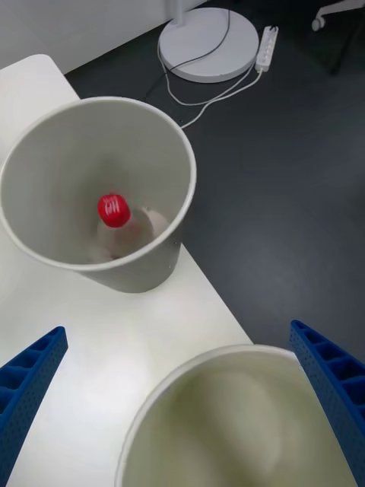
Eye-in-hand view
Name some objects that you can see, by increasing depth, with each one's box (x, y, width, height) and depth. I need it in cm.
- gray plastic bucket: [0, 97, 196, 195]; 39.1 cm
- white power strip: [256, 27, 22, 45]; 169.7 cm
- white round lamp base: [159, 8, 100, 75]; 175.8 cm

